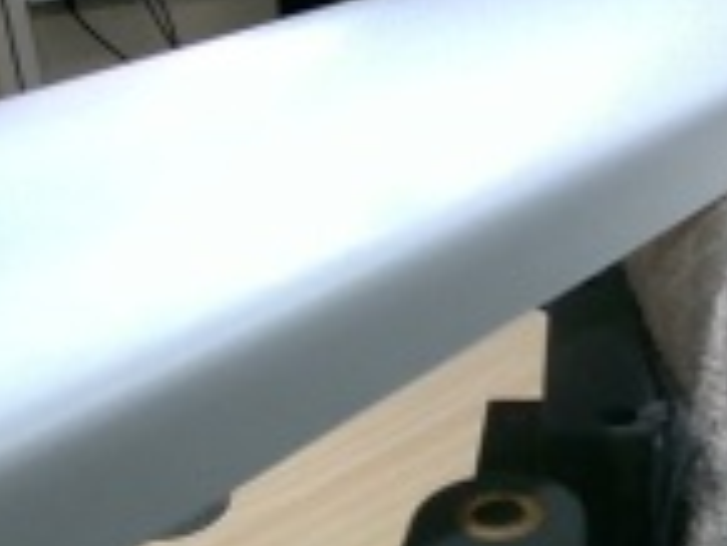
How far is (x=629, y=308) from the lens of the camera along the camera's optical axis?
9.3 centimetres

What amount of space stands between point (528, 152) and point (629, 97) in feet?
0.034

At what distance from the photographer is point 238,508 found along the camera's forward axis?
20.97 inches

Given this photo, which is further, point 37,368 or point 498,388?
point 498,388

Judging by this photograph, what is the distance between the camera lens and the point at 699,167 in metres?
0.079

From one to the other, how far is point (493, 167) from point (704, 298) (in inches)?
1.05

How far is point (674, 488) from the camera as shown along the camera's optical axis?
0.082 m

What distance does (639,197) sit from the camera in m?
0.076

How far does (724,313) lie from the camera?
0.274ft

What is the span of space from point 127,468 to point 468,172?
28 millimetres

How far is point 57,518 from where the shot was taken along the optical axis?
2.74 inches

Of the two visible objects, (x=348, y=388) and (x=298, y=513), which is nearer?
(x=348, y=388)

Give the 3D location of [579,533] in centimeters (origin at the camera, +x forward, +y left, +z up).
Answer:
(6.7, -1.4, -1.6)

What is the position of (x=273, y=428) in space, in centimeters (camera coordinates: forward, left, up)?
(6.4, 0.5, -0.9)

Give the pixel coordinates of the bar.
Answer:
(248, 212)

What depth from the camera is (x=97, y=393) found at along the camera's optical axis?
0.206 ft

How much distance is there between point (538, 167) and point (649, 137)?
1.0cm

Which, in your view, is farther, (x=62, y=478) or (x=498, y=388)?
(x=498, y=388)
